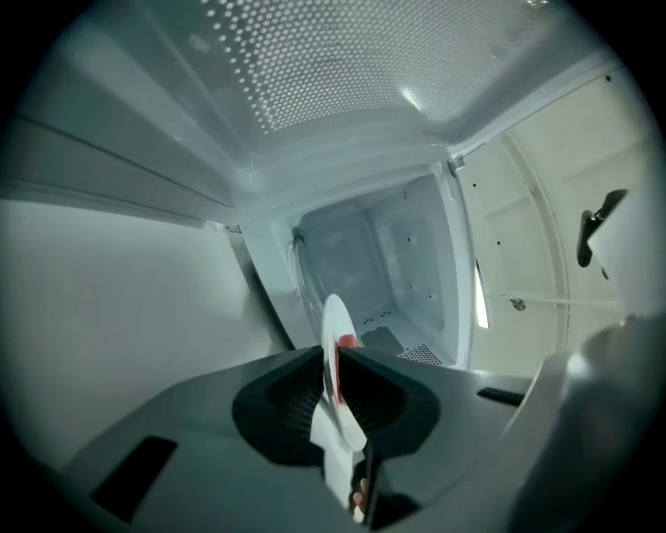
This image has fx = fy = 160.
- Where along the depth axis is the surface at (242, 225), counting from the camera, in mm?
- 124 mm.
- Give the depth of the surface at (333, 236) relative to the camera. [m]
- 0.385 m.
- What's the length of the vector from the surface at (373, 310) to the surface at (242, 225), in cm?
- 39.1 cm.
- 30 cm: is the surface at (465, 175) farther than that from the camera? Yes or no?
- No.
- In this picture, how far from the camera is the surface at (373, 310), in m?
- 0.425 m.
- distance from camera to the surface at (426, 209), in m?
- 0.168 m.
